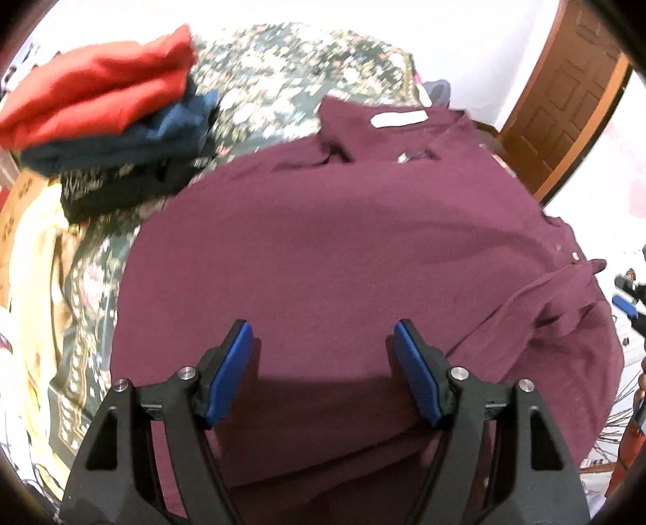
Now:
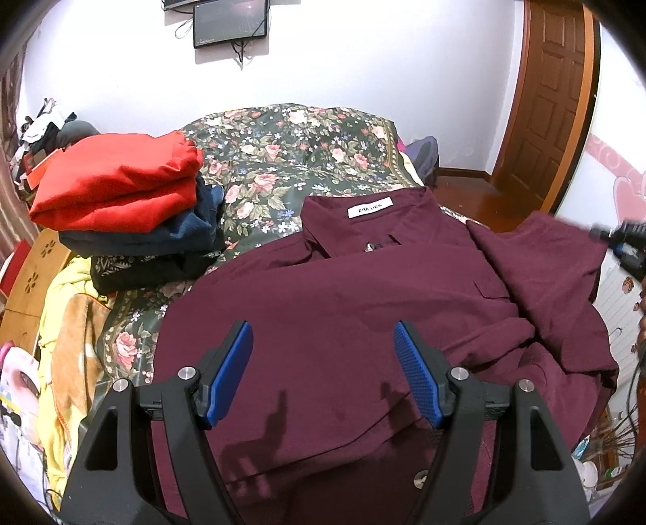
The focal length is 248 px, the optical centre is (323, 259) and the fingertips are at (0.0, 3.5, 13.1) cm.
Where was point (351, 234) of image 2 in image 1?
[382, 140]
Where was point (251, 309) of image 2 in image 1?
[251, 220]
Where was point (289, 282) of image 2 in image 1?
[304, 186]
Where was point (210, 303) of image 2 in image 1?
[193, 215]
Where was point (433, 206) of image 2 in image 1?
[471, 131]
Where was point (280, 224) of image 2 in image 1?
[288, 127]
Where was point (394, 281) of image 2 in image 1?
[441, 199]
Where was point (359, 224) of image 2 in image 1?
[388, 133]
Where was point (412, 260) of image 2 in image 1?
[458, 179]
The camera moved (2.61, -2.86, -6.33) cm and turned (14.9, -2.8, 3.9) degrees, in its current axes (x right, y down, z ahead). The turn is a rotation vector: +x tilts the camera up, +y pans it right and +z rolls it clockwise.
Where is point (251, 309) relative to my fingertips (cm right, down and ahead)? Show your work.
Same point in image 1: (251, 220)
Lens distortion: too large to triangulate
Depth by eye: about 23.9 cm
Right of the camera: about -7.3 cm
Down from the camera: about 5.0 cm
From the fingertips = (right, down, depth) - fingertips = (-7.3, 5.0, 23.9) - (0.0, 3.5, 13.1) = (-7.3, 1.5, 10.8) cm
Between the fingers? no
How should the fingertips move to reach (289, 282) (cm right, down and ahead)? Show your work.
Same point in image 1: (304, 186)
Lens distortion: small
With the camera's turn undone = (304, 186) rotated by (-14.9, 2.8, -3.9) degrees = (314, 254)
Shift in y = 254 - 282 = -28 px
Pixels from centre = 254 - 259 = -5 px
Depth = (focal length * move down - pixels from centre * move ahead) / shift = (248 * (-2.86) - (-5) * (-6.33)) / (-28) = (-709.28 - 31.65) / (-28) = -740.93 / (-28) = 26.5 cm
Right of the camera = (x - centre x) * depth / focal length = (289 - 323) * 26.5 / 248 = -3.6 cm
Down from the camera = (y - centre y) * depth / focal length = (282 - 259) * 26.5 / 248 = 2.5 cm
From the fingertips = (right, down, depth) - fingertips = (-3.6, 2.5, 26.5) - (0.0, 3.5, 13.1) = (-3.6, -1.0, 13.4) cm
Between the fingers? no
